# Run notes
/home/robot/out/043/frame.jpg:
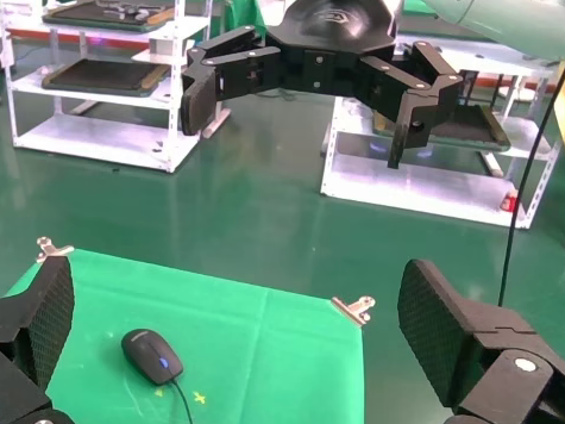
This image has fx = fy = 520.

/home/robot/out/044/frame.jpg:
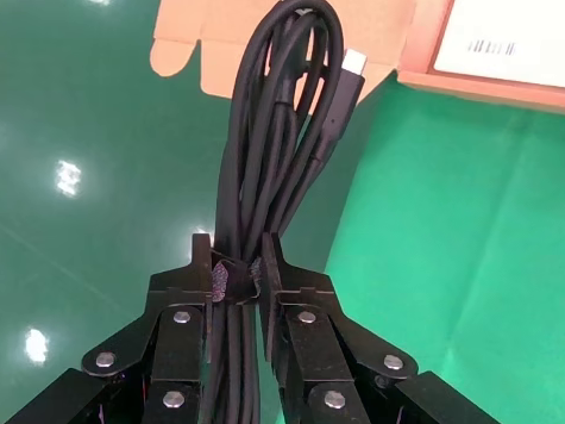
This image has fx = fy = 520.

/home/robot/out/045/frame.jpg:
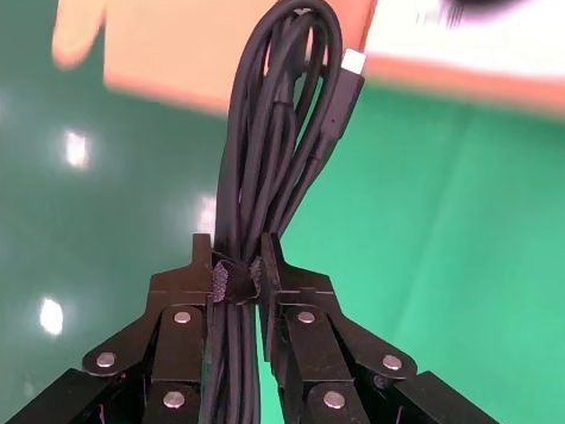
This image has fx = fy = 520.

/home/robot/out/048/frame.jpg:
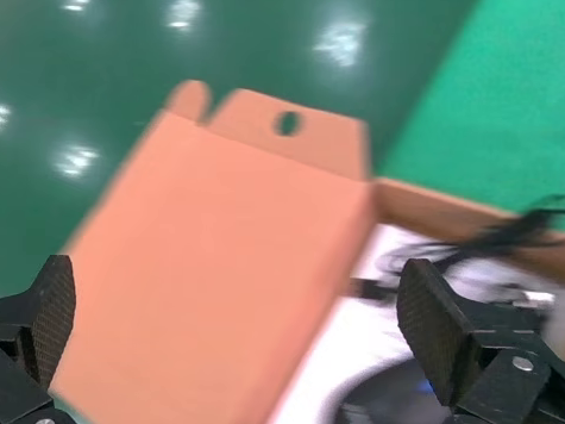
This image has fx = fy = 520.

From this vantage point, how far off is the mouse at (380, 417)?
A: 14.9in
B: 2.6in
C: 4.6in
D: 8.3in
A
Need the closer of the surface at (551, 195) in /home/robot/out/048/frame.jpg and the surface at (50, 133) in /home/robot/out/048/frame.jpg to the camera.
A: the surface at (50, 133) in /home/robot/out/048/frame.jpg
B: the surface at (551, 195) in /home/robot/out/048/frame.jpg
B
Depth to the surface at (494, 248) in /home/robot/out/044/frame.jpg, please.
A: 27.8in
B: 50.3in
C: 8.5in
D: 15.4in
D
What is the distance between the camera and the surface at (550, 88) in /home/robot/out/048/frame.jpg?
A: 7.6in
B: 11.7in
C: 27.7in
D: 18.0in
D
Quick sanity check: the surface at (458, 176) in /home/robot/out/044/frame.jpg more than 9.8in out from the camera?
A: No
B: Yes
B
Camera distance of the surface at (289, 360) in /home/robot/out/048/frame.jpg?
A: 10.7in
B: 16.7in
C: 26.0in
B
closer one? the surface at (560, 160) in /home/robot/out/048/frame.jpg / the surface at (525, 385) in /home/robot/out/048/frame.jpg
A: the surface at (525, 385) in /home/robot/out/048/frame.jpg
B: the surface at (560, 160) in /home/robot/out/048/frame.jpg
A
